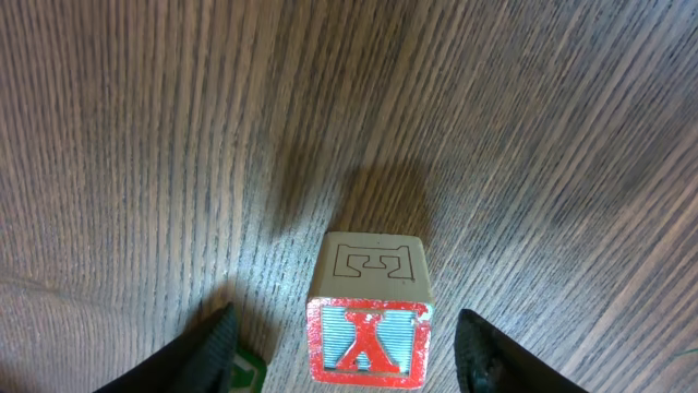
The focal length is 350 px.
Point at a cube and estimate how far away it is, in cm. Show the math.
Location: (369, 310)
Endpoints: (306, 305), (430, 314)
Size in pixels = sqrt((430 - 306)**2 + (314 - 305)**2) = 124 px
Actual size ~ 2.9 cm
Depth = focal length * actual size / size in pixels = 350 * 2.9 / 124 = 8.2 cm
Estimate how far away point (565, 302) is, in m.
0.113
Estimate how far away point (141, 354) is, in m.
0.141
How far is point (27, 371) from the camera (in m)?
0.153
